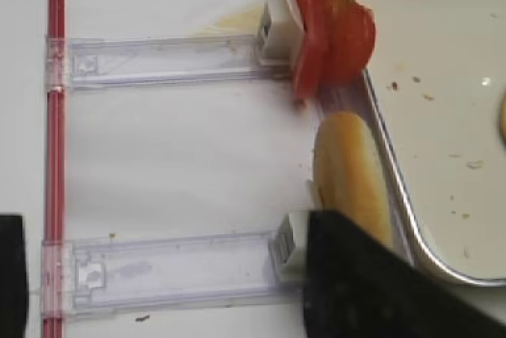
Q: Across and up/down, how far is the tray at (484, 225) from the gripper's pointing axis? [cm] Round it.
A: It's 17 cm right and 12 cm down.
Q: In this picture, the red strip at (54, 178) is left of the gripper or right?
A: It's left for the red strip at (54, 178).
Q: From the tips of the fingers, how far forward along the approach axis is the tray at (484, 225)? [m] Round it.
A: About 0.20 m along the axis.
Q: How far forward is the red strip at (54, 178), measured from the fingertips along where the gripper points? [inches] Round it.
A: 9 in more.
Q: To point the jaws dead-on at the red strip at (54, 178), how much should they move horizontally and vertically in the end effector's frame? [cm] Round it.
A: Shift 6 cm left and 10 cm down.
